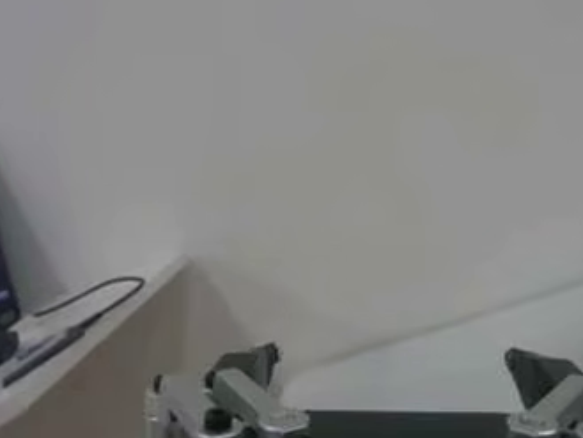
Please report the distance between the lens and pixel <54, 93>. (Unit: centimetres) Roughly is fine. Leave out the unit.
75
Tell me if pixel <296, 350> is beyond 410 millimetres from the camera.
yep
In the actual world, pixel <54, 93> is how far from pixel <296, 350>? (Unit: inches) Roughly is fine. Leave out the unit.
17
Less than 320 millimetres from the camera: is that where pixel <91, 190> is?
nope
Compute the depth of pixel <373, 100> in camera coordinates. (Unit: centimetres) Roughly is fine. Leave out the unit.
66
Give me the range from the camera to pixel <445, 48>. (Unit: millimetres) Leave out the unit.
629
